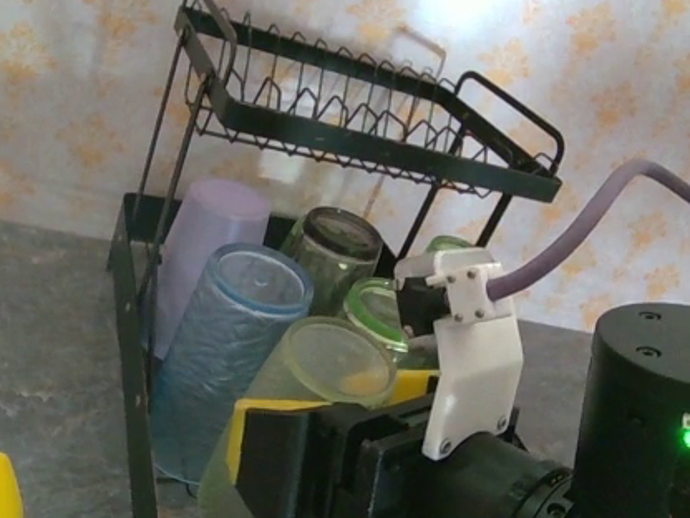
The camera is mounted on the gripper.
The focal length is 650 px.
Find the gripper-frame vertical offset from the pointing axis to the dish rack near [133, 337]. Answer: 0.191 metres down.
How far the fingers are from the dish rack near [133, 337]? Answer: 0.397 metres.
